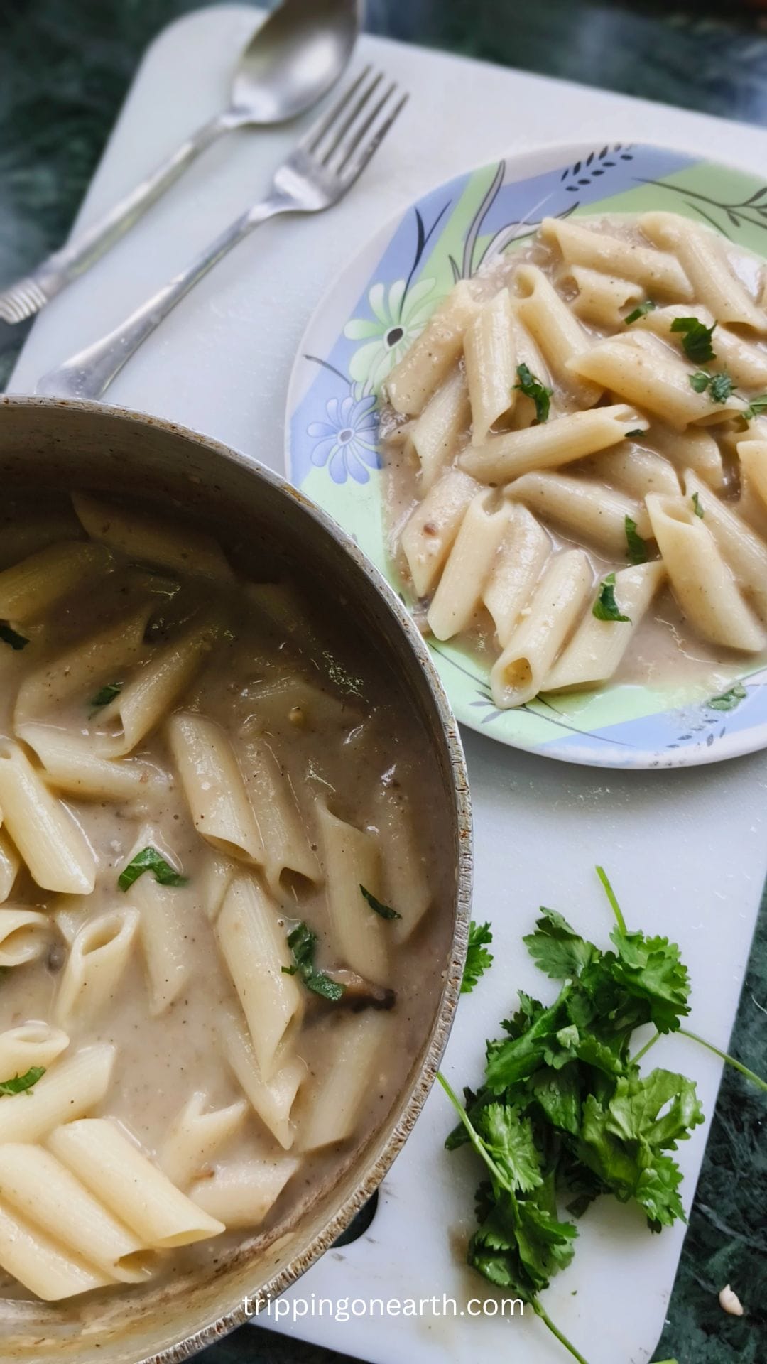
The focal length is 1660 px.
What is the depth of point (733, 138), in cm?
62.3
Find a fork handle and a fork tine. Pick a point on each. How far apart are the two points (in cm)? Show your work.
Fork handle: pixel (150, 314), depth ≈ 59.2 cm
Fork tine: pixel (358, 134), depth ≈ 62.1 cm
Gap in the image plane ≈ 10.4 cm
Depth gap = 62.1 − 59.2 = 2.9 cm
Distance = √(gap in the image plane² + depth gap²) = √(10.4² + 2.9²) = 10.8 cm
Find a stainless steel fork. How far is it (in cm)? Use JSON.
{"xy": [285, 195], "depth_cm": 61.2}
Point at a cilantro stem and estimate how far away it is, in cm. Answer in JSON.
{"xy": [475, 1137], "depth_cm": 49.0}
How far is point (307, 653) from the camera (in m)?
0.498
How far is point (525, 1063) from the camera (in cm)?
49.8
